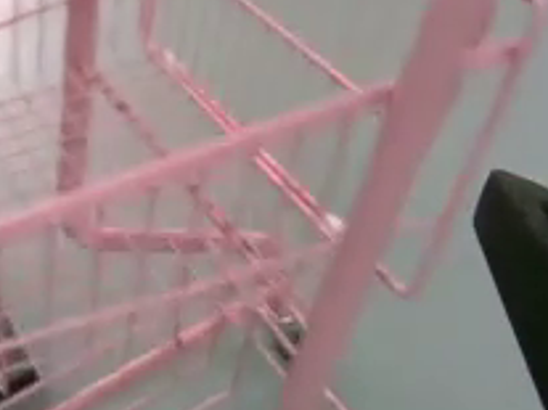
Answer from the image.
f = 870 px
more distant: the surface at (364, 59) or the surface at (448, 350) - The surface at (364, 59)
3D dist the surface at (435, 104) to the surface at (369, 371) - 0.9 meters
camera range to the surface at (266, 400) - 1.2 meters
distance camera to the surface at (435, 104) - 0.5 meters
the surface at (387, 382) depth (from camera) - 1.3 meters
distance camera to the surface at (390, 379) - 1.3 meters
